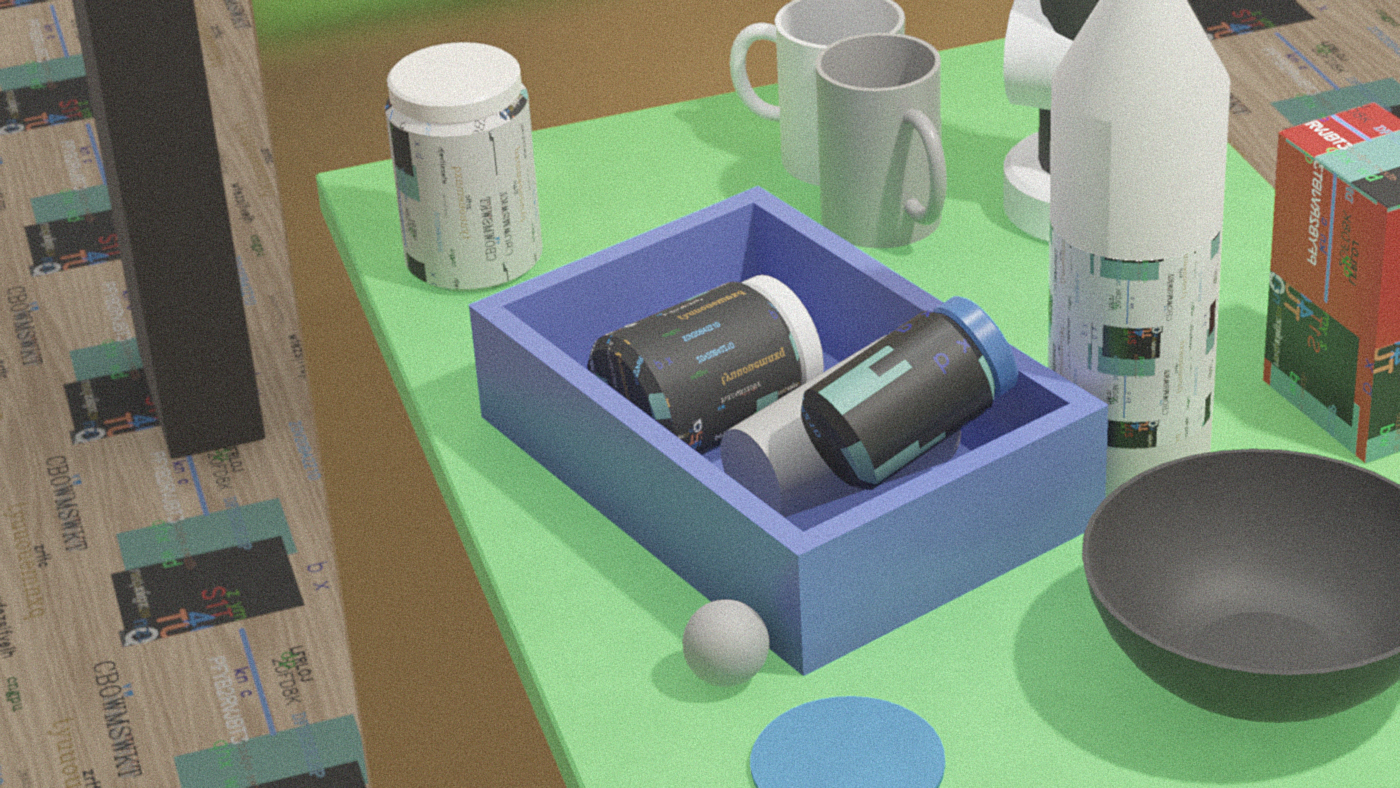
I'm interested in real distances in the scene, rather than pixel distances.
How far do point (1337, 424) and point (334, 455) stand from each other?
33.41 inches

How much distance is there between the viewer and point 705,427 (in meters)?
1.569

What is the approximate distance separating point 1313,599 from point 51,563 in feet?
6.508

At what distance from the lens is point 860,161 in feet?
5.780

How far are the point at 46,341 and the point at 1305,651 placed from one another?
2.385 meters

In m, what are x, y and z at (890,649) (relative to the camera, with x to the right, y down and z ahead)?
(0.095, 0.128, 1.469)

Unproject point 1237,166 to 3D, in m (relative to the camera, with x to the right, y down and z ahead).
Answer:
(0.339, -0.144, 1.853)

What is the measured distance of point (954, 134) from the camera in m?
1.907

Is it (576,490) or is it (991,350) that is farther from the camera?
(576,490)

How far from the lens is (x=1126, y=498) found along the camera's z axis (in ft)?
4.795

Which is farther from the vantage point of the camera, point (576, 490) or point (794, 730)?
point (576, 490)

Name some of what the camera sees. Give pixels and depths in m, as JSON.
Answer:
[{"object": "mug", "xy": [880, 139], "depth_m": 1.751}, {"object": "ball", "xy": [725, 643], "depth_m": 1.424}]

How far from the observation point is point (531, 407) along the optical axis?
1.602 m

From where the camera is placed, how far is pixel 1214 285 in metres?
1.504

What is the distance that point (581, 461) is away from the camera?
1575mm

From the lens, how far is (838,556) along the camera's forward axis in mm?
1431

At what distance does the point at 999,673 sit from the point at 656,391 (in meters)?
0.243
